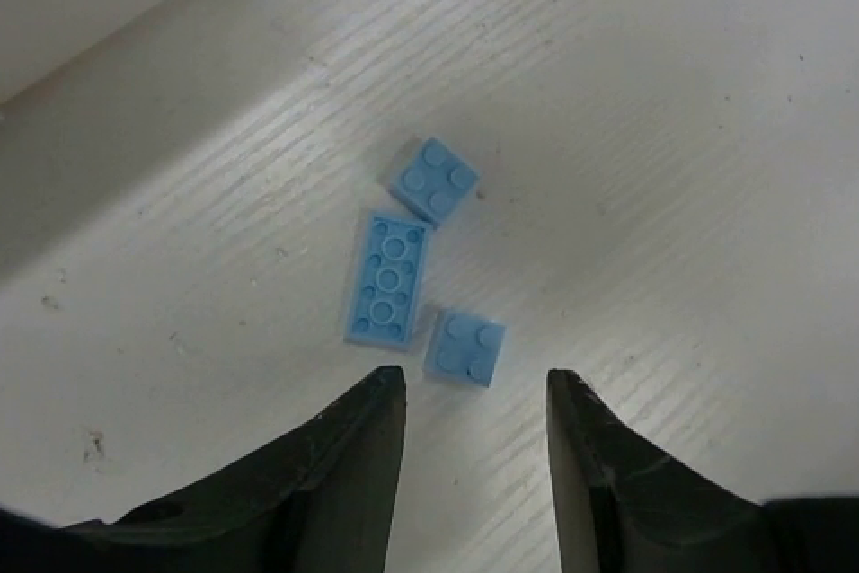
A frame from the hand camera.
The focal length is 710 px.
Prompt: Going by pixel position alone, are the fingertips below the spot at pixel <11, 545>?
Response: no

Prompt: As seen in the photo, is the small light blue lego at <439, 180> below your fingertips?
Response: no

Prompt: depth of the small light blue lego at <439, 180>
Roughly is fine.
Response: 172 mm

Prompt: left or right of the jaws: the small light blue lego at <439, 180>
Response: left

